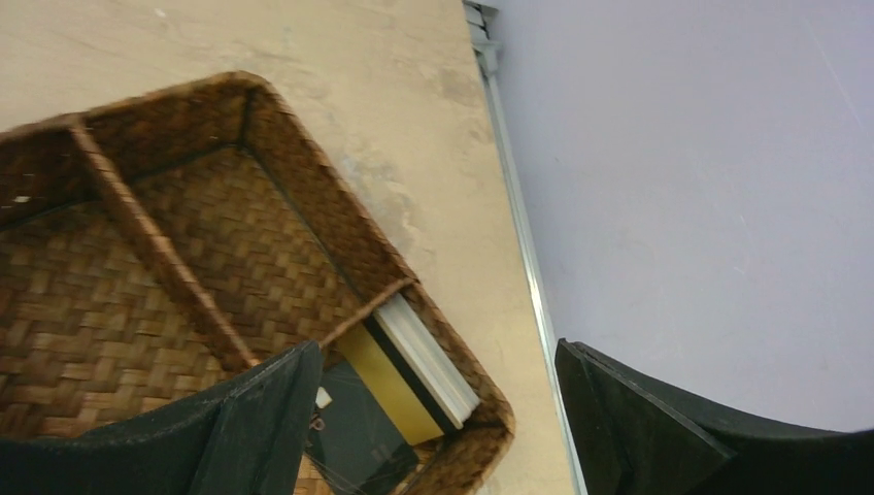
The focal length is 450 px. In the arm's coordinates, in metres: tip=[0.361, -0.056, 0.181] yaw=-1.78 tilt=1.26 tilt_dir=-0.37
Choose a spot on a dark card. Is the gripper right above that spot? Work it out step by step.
Dark card: at (355, 438)
Where the gripper would land: (324, 420)
Offset right in the image ≈ 0.021 m
Offset up in the image ≈ -0.010 m
Image right, in the arm's axes = (cos(yaw), sin(yaw)) = (cos(-1.78), sin(-1.78)) = (-0.208, -0.978)
Image up, in the arm's axes = (-sin(yaw), cos(yaw)) = (0.978, -0.208)
Move = offset right · image right + offset up · image up = 0.021 · (-0.208, -0.978) + (-0.010) · (0.978, -0.208) = (-0.014, -0.018) m
Target = tip + move = (0.361, -0.056) + (-0.014, -0.018) = (0.347, -0.074) m
Length of the move = √((-0.014)² + (-0.018)²) = 0.023 m
Lined up (within 0.02 m)? 0.023 ≥ 0.02, so no
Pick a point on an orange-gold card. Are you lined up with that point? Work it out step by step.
Orange-gold card: at (390, 387)
Where the gripper would land: (324, 420)
Offset right in the image ≈ 0.035 m
Offset up in the image ≈ 0.020 m
Image right, in the arm's axes = (cos(yaw), sin(yaw)) = (cos(-1.78), sin(-1.78)) = (-0.208, -0.978)
Image up, in the arm's axes = (-sin(yaw), cos(yaw)) = (0.978, -0.208)
Move = offset right · image right + offset up · image up = 0.035 · (-0.208, -0.978) + 0.020 · (0.978, -0.208) = (0.012, -0.038) m
Target = tip + move = (0.361, -0.056) + (0.012, -0.038) = (0.373, -0.094) m
Length of the move = √(0.012² + (-0.038)²) = 0.040 m
Lined up (within 0.02 m)? 0.040 ≥ 0.02, so no
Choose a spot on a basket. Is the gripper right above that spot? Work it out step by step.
Basket: at (300, 166)
Where the gripper would land: (324, 420)
Offset right in the image ≈ -0.043 m
Offset up in the image ≈ 0.140 m
Image right, in the arm's axes = (cos(yaw), sin(yaw)) = (cos(-1.78), sin(-1.78)) = (-0.208, -0.978)
Image up, in the arm's axes = (-sin(yaw), cos(yaw)) = (0.978, -0.208)
Move = offset right · image right + offset up · image up = -0.043 · (-0.208, -0.978) + 0.140 · (0.978, -0.208) = (0.146, 0.013) m
Target = tip + move = (0.361, -0.056) + (0.146, 0.013) = (0.507, -0.043) m
Length of the move = √(0.146² + 0.013²) = 0.147 m
Lined up (within 0.02 m)? 0.147 ≥ 0.02, so no
